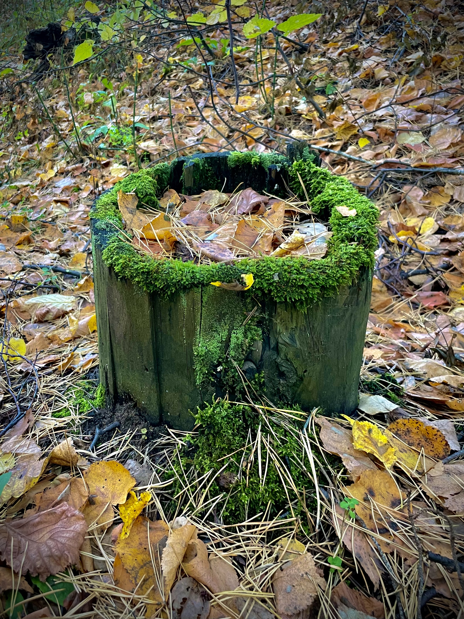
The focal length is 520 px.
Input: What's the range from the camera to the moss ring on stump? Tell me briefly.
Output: 50.7 centimetres, roughly.
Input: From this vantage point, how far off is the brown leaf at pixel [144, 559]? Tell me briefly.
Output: Close to 46.5 centimetres.
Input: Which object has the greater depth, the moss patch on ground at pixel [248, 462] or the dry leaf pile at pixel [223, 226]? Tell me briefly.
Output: The dry leaf pile.
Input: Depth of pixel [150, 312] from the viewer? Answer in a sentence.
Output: The camera is 51.7 centimetres from pixel [150, 312].
